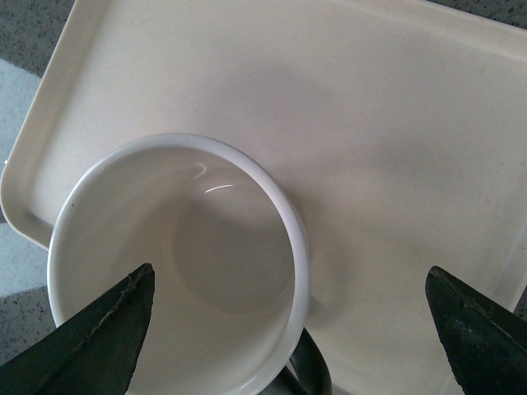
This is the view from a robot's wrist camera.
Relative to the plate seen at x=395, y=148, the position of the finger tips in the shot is lower.
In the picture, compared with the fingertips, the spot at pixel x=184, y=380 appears lower.
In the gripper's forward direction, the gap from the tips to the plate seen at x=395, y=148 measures 0.096 m.
